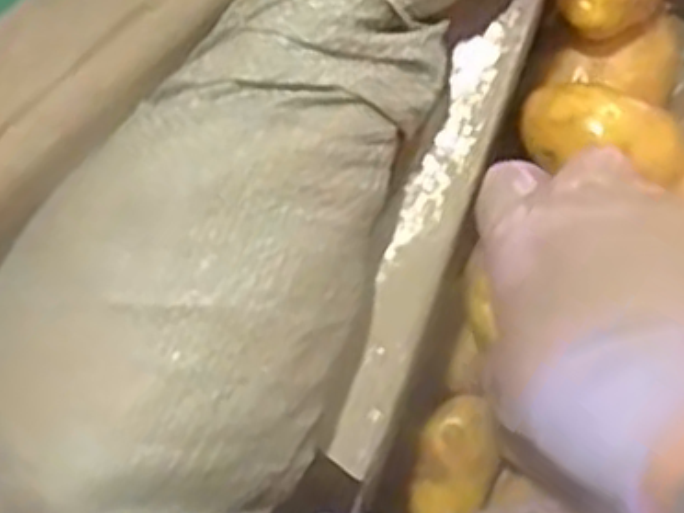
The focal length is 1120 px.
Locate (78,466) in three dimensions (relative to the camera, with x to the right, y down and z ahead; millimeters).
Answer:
(-75, 60, 319)

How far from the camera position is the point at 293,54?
339 mm

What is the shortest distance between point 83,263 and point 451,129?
138mm

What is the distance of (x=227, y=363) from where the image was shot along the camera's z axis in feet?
1.071

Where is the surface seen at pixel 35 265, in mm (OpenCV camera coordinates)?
(-91, 3, 332)

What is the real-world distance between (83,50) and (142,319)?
0.086 m

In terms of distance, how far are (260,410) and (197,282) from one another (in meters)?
0.043

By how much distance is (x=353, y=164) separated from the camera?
0.339 metres

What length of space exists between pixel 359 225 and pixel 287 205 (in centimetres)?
2.7

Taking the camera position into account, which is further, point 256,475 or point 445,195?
point 445,195

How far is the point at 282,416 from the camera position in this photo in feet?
1.110

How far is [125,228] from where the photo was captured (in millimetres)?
325

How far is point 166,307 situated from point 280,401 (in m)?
0.045

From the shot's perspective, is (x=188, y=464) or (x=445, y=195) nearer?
(x=188, y=464)

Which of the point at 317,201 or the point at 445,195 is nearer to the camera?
the point at 317,201

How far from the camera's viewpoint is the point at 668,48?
0.459 m

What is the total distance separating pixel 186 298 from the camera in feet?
1.063

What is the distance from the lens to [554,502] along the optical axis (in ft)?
1.397

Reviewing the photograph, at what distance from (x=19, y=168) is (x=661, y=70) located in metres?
0.268

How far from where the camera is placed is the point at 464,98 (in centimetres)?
38.9

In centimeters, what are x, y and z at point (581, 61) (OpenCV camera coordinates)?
(9.9, -8.0, 45.9)
